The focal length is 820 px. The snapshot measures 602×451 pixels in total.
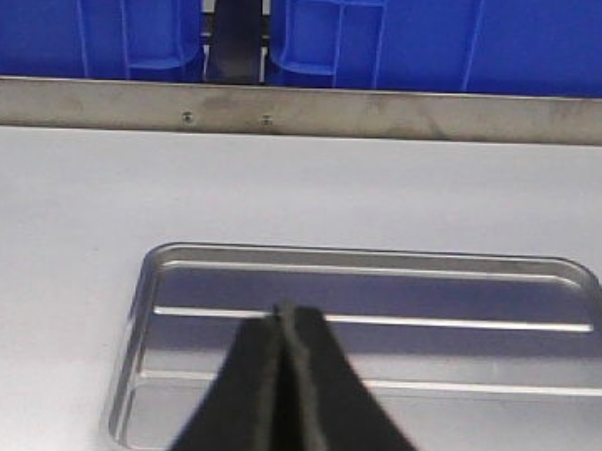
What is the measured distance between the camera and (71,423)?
1.153 feet

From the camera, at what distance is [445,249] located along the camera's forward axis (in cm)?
47.7

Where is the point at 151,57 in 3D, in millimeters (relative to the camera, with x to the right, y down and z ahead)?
(-104, -117, 563)

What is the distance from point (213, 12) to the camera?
2.178ft

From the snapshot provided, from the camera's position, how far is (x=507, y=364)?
15.52 inches

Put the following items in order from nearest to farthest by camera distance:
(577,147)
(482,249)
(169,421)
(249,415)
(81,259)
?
(249,415) < (169,421) < (81,259) < (482,249) < (577,147)

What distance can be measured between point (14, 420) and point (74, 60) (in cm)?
29.1

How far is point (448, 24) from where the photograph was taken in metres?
0.553

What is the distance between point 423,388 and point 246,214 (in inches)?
6.49

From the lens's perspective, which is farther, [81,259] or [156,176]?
[156,176]

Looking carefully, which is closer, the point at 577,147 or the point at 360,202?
the point at 360,202

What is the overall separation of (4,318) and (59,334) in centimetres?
3.1

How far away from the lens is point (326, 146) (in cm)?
57.4

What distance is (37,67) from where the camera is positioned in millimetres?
567

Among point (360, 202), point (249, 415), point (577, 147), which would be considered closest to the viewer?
point (249, 415)

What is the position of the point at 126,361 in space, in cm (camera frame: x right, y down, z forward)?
(-7.9, 6.1, 37.8)

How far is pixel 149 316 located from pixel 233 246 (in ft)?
0.226

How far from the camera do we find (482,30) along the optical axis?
555mm

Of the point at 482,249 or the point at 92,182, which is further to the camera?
the point at 92,182

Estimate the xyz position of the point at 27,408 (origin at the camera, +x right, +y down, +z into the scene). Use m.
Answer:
(-0.117, 0.077, 0.357)

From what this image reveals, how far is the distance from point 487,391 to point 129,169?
0.270 meters

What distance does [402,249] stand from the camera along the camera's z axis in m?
0.474

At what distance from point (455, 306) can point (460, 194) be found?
121 mm
